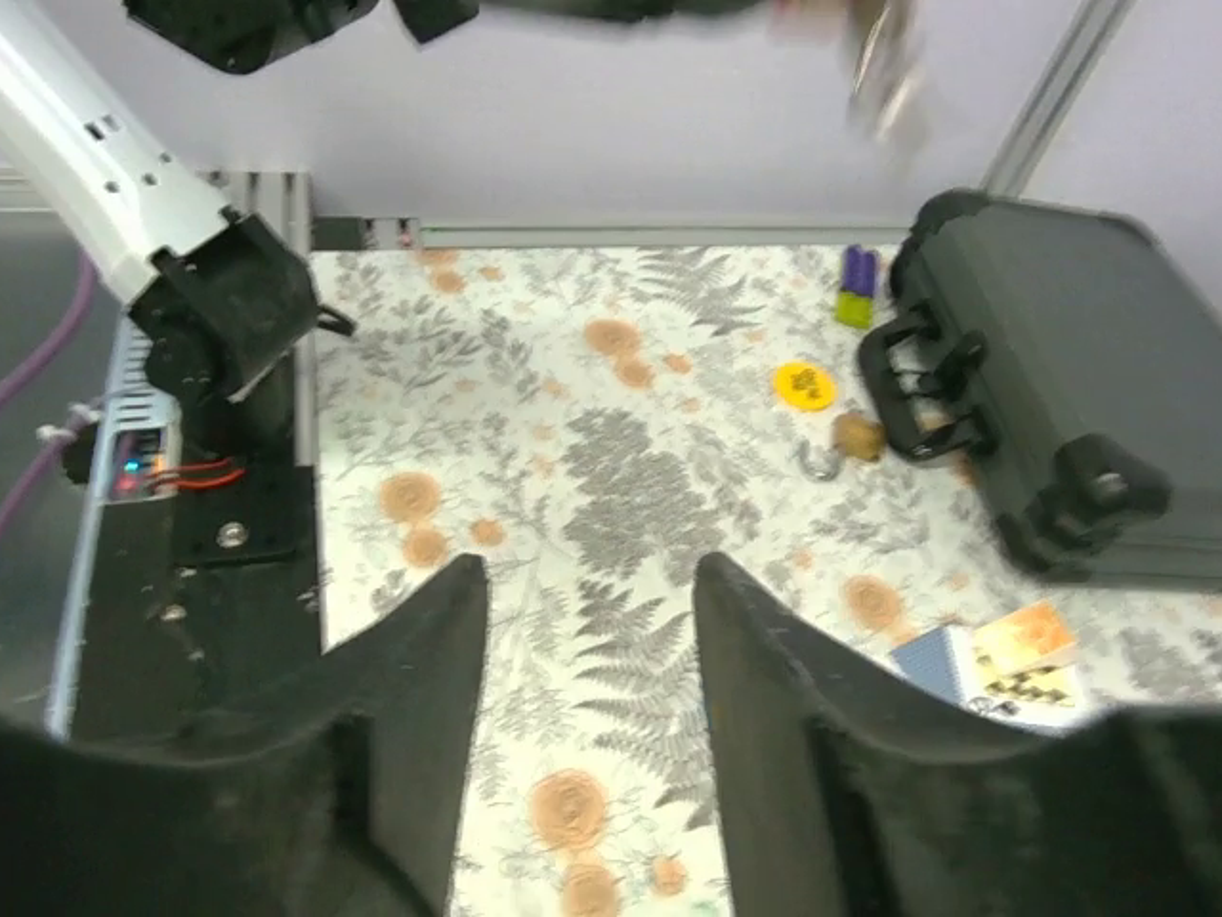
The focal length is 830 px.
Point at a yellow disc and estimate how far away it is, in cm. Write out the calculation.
Location: (802, 383)
Opposite edges: (774, 385), (835, 385)
Span in pixels = 835 - 774 = 61 px
Real span ≈ 5.1 cm
Depth = focal length × real span / span in pixels = 830 × 5.1 / 61 = 69.4 cm
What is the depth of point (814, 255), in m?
0.78
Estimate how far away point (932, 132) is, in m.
0.84
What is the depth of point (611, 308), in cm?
67.7
